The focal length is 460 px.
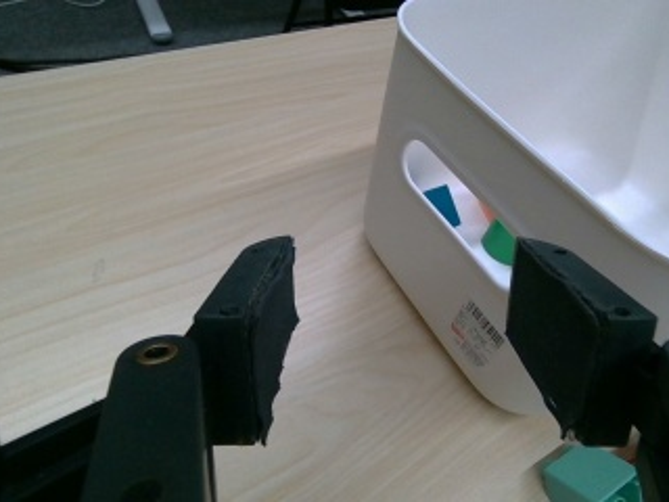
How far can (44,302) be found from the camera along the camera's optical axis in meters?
0.259

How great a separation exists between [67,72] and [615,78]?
435mm

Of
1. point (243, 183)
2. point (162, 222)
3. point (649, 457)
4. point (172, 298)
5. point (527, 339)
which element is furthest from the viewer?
point (243, 183)

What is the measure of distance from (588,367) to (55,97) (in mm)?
413

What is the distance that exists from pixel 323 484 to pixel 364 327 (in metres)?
0.087

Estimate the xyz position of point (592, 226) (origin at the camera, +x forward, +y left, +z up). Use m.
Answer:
(0.137, -0.081, 0.008)

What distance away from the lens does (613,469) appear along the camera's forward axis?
0.203 metres

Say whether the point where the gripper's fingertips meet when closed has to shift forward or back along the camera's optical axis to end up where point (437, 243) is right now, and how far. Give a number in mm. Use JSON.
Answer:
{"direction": "forward", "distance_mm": 105}

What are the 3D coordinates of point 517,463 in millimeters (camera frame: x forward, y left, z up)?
(228, -95, -110)

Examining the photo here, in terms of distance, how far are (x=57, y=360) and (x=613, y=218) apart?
0.848 feet

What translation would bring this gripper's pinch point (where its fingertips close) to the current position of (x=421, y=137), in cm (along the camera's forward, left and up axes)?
(8.8, -2.2, 5.9)

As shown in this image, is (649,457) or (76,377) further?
(76,377)

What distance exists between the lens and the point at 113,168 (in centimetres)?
32.5

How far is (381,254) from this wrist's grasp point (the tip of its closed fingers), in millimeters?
169

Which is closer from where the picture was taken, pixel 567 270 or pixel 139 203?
pixel 567 270

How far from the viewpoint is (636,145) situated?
0.349 m

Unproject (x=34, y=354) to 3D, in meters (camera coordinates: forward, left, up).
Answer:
(0.241, 0.153, -0.053)

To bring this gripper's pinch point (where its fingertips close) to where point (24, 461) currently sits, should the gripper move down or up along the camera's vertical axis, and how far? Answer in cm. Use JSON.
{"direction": "down", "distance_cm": 2.0}

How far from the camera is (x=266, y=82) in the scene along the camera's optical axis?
1.336ft

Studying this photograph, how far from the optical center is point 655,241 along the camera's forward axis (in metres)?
0.333

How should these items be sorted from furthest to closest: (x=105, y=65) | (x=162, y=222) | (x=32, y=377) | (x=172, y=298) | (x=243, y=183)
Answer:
1. (x=105, y=65)
2. (x=243, y=183)
3. (x=162, y=222)
4. (x=172, y=298)
5. (x=32, y=377)

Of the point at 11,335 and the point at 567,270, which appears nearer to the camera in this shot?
the point at 567,270

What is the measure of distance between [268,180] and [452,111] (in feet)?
0.603

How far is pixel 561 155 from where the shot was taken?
14.75 inches

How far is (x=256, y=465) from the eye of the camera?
0.217 metres

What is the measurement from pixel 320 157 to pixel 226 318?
0.293 meters

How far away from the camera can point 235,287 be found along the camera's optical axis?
8.2 centimetres
